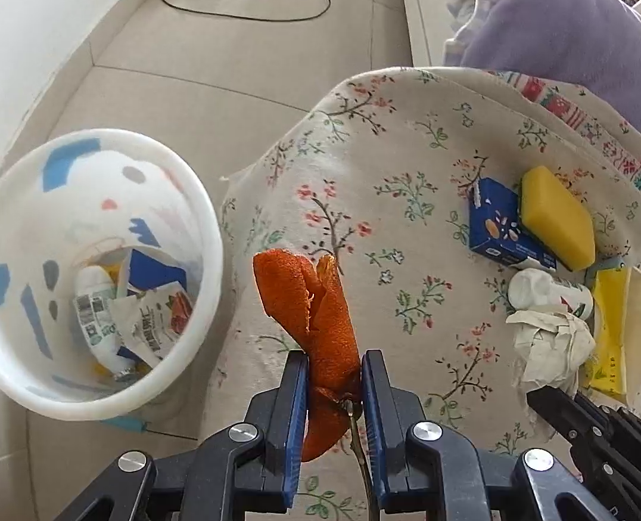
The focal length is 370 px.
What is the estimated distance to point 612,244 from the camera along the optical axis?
301 millimetres

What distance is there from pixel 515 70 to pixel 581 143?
89 millimetres

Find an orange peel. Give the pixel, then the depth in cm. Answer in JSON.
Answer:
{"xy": [315, 308], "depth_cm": 11.6}

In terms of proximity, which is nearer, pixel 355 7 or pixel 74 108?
pixel 74 108

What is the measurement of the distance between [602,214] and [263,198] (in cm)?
32.4

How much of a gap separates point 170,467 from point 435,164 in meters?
0.290

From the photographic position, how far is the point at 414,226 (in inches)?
10.37

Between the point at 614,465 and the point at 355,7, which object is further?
the point at 355,7

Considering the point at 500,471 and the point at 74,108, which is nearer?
the point at 500,471

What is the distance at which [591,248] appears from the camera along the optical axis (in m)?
0.264

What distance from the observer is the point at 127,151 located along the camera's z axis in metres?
0.228

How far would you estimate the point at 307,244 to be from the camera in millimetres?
227

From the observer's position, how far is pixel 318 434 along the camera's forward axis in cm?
11.4

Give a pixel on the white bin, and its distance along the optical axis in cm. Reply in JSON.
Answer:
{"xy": [95, 278], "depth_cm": 31.5}

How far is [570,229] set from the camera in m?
0.260

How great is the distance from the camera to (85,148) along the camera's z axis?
0.711ft

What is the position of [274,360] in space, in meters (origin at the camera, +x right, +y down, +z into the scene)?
(-0.026, 0.056, 0.198)

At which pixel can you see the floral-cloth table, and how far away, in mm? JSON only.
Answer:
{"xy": [395, 153], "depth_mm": 279}

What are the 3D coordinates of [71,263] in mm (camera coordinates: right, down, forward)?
(-256, 2, 312)

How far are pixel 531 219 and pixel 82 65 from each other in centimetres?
76.0
